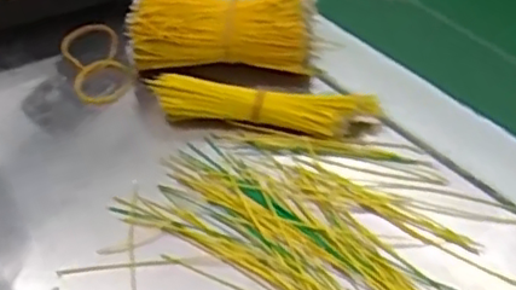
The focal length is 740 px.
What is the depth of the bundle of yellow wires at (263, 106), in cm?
38.7
